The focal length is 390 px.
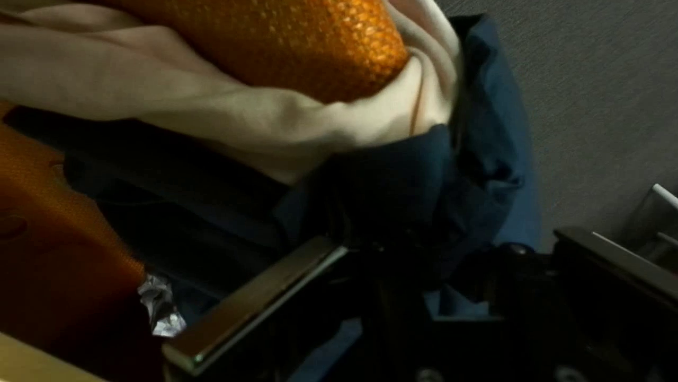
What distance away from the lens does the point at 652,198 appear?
1.780 m

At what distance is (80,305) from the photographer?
51.3 centimetres

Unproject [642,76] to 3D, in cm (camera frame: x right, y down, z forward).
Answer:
(105.8, -40.7, 136.7)

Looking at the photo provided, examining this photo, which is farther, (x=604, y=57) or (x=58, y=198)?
(x=604, y=57)

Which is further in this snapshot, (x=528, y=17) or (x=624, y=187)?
(x=624, y=187)

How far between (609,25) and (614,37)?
0.181ft

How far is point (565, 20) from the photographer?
3.679 feet

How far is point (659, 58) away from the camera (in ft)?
4.454

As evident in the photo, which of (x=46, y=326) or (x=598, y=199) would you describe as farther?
(x=598, y=199)

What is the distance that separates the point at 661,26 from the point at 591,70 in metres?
0.298

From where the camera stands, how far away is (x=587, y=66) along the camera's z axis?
4.055 ft

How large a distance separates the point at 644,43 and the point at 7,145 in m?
1.681

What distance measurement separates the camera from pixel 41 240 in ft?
1.529

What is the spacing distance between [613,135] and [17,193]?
172.8 cm

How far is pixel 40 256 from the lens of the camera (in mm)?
473

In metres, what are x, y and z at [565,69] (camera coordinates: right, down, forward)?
(0.697, -0.383, 1.206)

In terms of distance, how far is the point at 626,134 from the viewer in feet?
4.874
